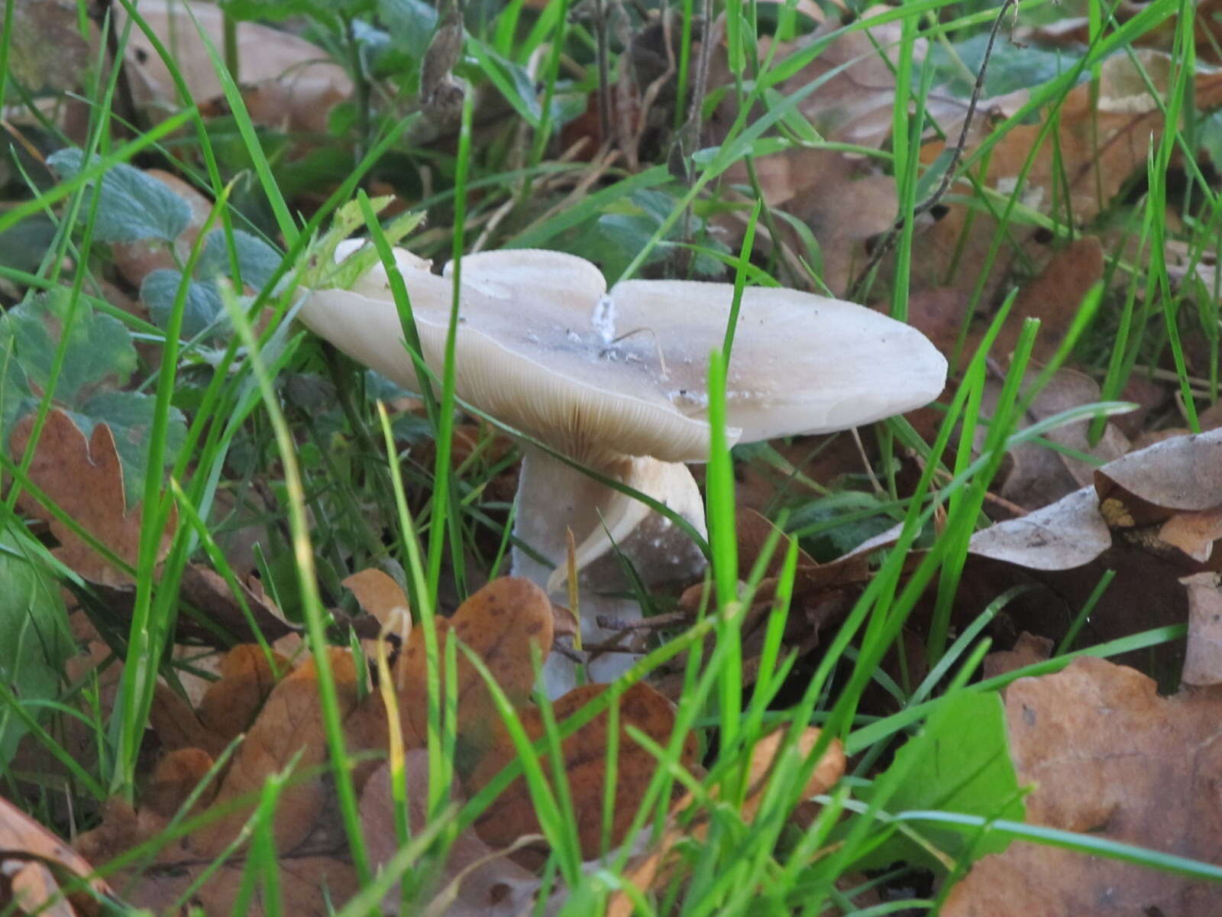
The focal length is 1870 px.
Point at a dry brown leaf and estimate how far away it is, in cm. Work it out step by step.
Position in the image: (583, 767)
Edge pixels: (476, 825), (674, 715)
Span in the image = √((674 - 476)² + (825 - 715)²) = 227 px
Actual span ≈ 3.2 cm
Distance = focal length · actual span / span in the image = 1870 · 3.2 / 227 = 26.4 cm
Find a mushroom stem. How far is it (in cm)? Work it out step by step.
Position in the image: (598, 541)
Edge pixels: (564, 692), (622, 458)
Span in the image = √((622 - 564)² + (692 - 458)²) = 241 px
Actual span ≈ 4.7 cm
Distance = focal length · actual span / span in the image = 1870 · 4.7 / 241 = 36.5 cm
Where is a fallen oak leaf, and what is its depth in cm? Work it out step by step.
Position in the image: (281, 750)
Edge pixels: (215, 855), (340, 649)
Span in the image = √((340 - 215)² + (855 - 649)²) = 241 px
Actual span ≈ 3.4 cm
Distance = focal length · actual span / span in the image = 1870 · 3.4 / 241 = 26.4 cm
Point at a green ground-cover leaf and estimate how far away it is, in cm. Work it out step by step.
Position in the image: (953, 780)
Edge pixels: (916, 862), (994, 692)
Span in the image = √((994 - 916)² + (862 - 692)²) = 187 px
Actual span ≈ 2.6 cm
Distance = focal length · actual span / span in the image = 1870 · 2.6 / 187 = 26.0 cm
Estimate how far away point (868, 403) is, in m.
0.32
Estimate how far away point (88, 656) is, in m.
0.30
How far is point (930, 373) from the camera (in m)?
0.33
